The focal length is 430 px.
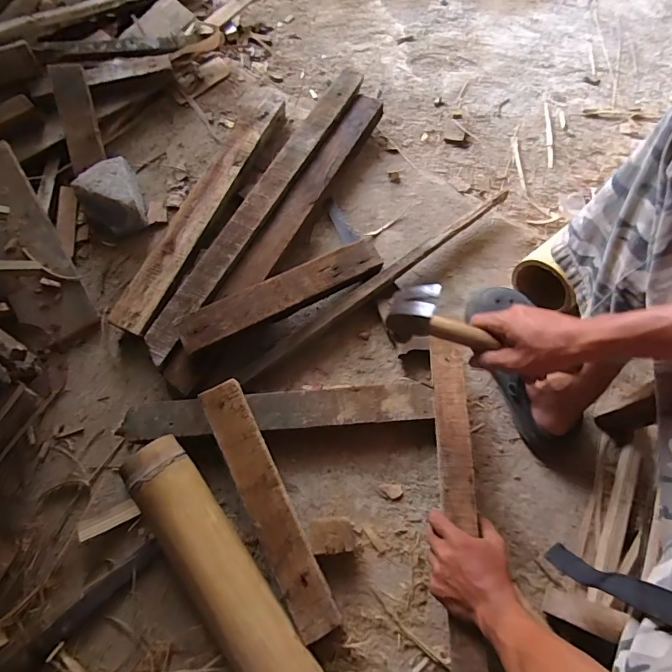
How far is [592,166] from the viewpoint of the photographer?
940 mm

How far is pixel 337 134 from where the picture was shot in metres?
0.870

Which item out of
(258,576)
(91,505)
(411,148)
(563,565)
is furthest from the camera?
(411,148)

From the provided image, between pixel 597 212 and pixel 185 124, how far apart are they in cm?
83.8

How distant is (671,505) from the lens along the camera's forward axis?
398 millimetres

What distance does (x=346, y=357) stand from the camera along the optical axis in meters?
0.749

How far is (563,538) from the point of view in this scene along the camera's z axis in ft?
2.083

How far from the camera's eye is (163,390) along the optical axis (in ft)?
2.429

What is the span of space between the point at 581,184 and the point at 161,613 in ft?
3.582

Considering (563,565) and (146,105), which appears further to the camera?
(146,105)

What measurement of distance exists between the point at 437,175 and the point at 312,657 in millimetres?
870

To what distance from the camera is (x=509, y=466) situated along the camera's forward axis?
2.199ft

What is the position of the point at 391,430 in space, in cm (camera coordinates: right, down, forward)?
(9.0, 15.2, 69.6)

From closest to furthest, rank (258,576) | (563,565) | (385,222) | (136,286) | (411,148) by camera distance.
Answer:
(563,565) → (258,576) → (136,286) → (385,222) → (411,148)

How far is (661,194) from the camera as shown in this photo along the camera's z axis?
1.390 feet

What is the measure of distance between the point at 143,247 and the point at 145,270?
91 mm

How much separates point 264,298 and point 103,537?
437 millimetres

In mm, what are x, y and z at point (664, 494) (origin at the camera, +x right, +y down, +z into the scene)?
(311, 150, 407)

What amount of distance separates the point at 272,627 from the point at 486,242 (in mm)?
721

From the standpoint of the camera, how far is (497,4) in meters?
1.163

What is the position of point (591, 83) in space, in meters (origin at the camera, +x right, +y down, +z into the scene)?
(0.614, -0.608, 1.036)

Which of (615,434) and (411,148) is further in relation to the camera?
(411,148)

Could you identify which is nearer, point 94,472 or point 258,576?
point 258,576
